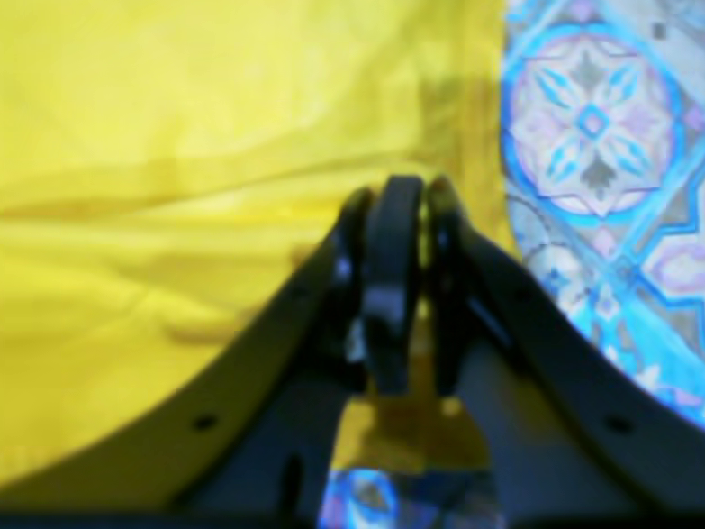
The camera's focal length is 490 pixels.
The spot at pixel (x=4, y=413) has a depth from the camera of 0.20 m.
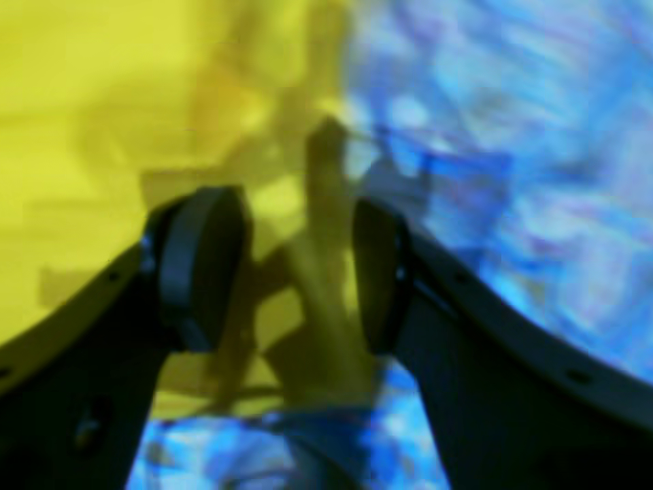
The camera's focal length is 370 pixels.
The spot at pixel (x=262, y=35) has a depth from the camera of 0.11 m.
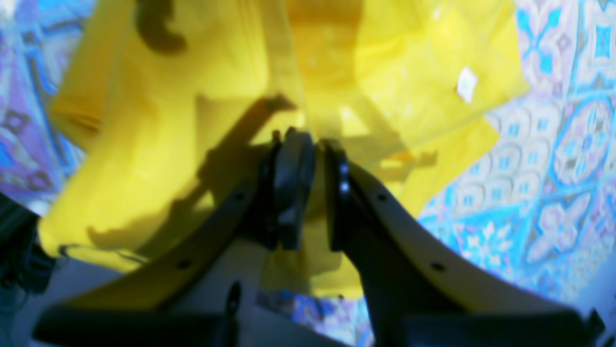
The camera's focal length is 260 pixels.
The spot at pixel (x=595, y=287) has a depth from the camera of 0.33 m.
